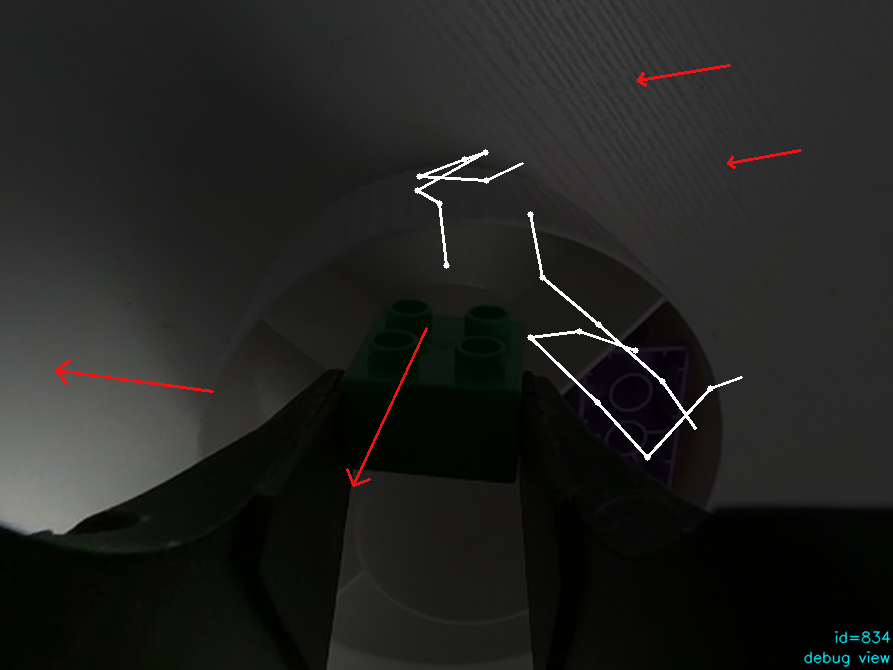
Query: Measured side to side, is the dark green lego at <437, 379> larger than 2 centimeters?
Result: Yes
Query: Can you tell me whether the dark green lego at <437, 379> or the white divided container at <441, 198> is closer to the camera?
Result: The dark green lego
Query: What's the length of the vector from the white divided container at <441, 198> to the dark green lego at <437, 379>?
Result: Roughly 8.2 centimeters
